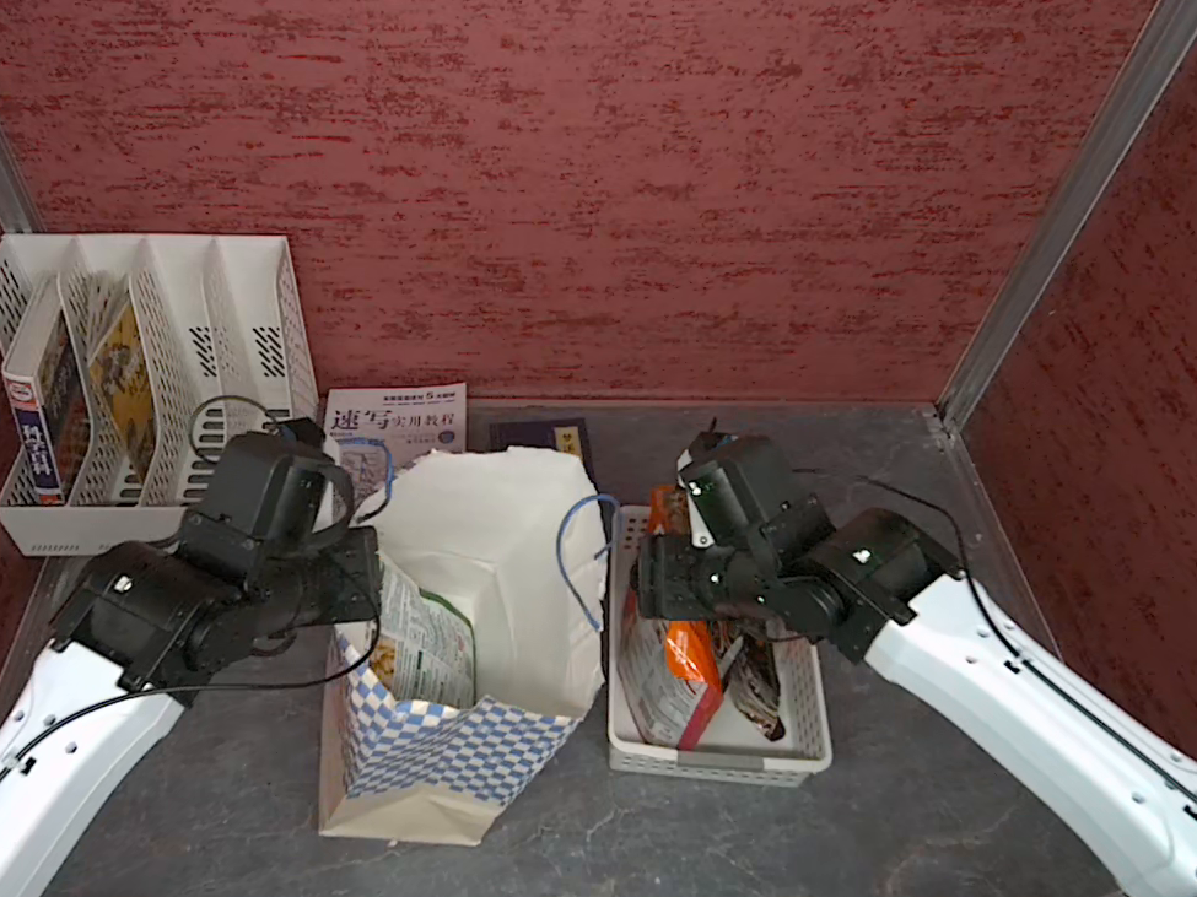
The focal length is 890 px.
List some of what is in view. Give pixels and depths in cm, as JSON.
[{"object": "blue white book in rack", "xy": [43, 377], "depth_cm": 94.4}, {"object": "yellow magazine in rack", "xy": [119, 363], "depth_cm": 100.5}]
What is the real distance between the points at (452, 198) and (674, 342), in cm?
36.5
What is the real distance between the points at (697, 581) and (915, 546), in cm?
17.7
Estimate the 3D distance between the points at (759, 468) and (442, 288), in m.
0.646
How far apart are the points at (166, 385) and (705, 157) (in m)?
0.683
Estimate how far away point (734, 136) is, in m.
0.963
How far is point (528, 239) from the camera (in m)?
1.064
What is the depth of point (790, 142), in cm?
96.7
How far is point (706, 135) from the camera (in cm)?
96.2
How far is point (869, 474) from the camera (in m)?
1.167
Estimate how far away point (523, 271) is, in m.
1.104
